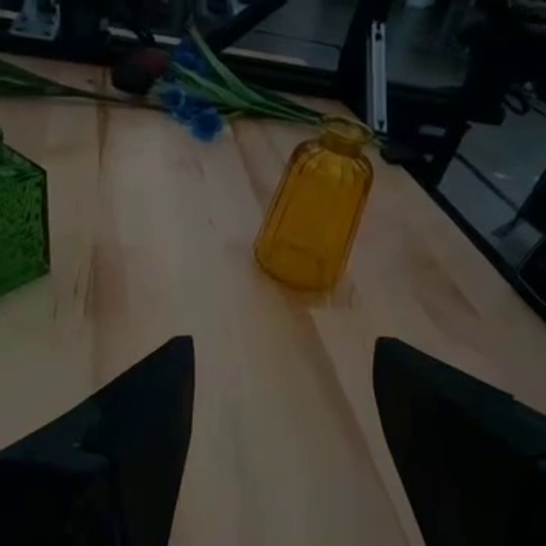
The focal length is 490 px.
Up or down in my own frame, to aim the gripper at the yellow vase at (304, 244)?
down
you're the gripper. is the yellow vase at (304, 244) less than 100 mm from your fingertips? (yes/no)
no
